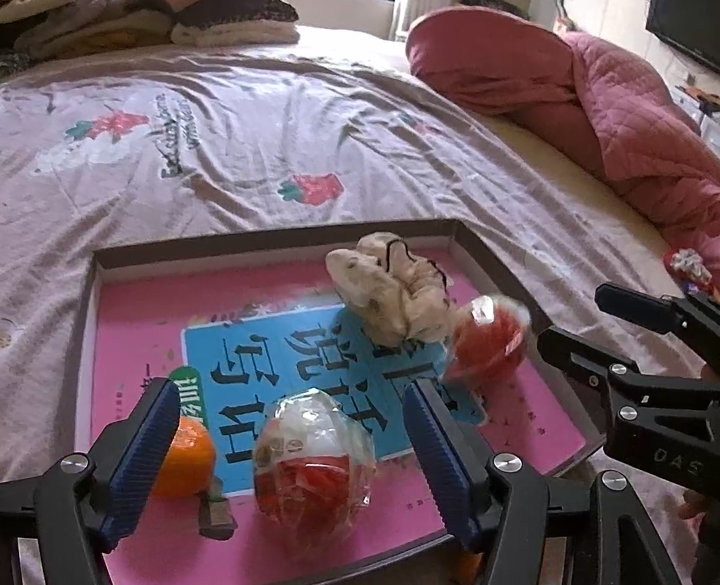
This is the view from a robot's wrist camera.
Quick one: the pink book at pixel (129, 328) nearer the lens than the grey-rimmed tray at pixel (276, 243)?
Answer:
Yes
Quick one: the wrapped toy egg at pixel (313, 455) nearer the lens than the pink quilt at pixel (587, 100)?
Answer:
Yes
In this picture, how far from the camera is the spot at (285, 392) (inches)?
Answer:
8.5 inches
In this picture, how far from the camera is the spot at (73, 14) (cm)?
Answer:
65.5 centimetres
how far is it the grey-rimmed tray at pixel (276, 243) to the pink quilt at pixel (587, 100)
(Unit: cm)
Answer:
74.4 centimetres
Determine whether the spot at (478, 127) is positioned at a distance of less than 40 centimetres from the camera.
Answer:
No
